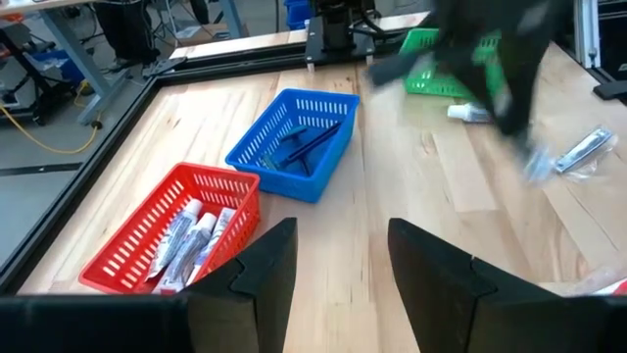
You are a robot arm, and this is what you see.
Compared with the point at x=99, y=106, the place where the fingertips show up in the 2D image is lower.
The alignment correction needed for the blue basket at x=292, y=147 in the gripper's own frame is 43 millimetres to the left and 49 millimetres down.
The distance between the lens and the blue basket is 423 millimetres.
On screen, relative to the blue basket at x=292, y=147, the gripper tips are lower.
